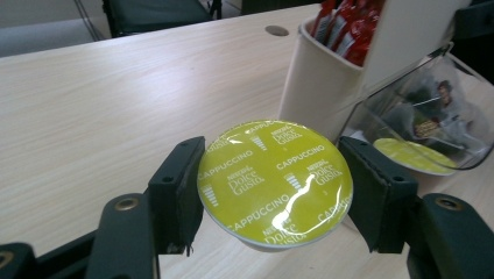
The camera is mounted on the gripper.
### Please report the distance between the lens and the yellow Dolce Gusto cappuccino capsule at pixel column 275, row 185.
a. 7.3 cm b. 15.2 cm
a

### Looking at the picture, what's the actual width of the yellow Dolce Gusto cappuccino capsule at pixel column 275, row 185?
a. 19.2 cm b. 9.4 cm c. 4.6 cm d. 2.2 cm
c

